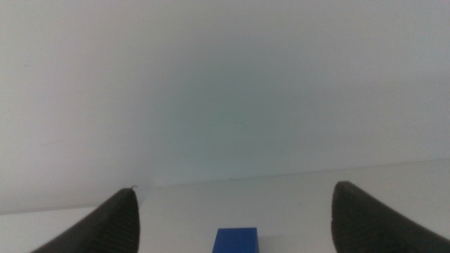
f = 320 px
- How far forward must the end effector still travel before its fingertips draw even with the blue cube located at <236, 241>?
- approx. 20.8 cm
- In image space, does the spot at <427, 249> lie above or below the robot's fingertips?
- below
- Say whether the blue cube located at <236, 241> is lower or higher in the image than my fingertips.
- lower
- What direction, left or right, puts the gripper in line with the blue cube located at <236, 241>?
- right
